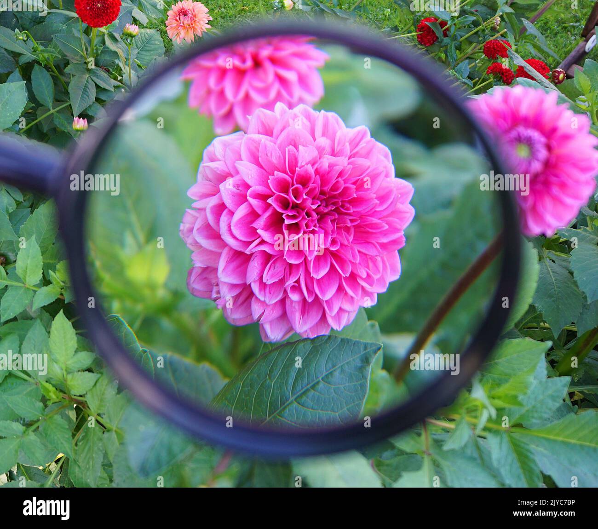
### To pick up the second pink dahlia near column 295, row 223, how wide is it across? A rough figure will do. Answer in a sentence.
I'd estimate 4 inches.

### how far away is the plant stem near column 449, row 302 from the camera in this shot
A rough figure will do. Tell me briefly.
Close to 14 inches.

### Any idea how far the second pink dahlia near column 295, row 223 is from the plant stem near column 449, row 302? A rough figure will do. Tell me briefly.
Roughly 3 inches.

